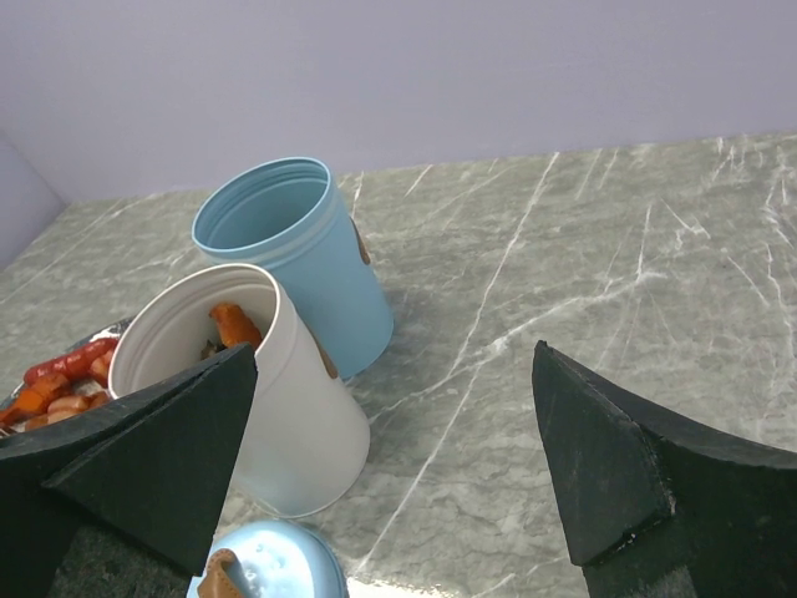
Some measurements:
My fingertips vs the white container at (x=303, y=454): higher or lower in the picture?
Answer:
Higher.
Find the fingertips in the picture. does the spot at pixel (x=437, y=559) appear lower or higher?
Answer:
Lower.
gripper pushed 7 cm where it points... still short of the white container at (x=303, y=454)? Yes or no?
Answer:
No.
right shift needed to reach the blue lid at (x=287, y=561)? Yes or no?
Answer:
No.
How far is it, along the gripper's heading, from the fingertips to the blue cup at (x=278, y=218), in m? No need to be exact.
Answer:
0.23
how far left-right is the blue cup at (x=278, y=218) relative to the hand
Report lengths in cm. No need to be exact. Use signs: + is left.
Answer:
+11
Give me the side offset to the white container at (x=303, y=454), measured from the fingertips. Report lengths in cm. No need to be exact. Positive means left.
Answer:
+6
